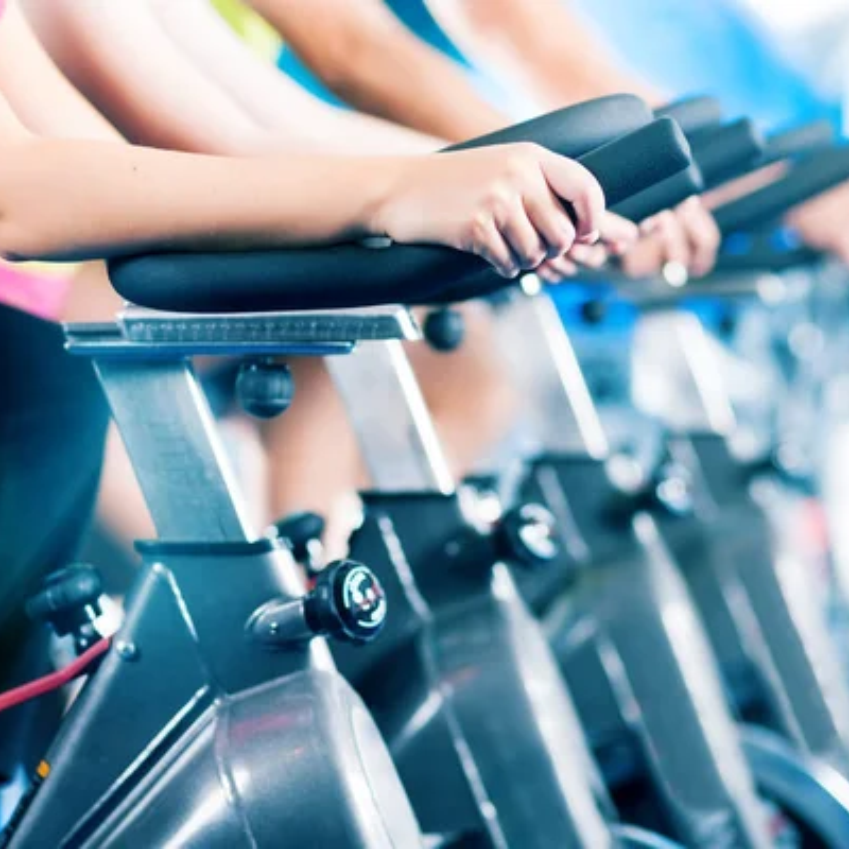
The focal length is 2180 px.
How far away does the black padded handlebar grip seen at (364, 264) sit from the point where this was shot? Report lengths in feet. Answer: 4.9 ft or so.
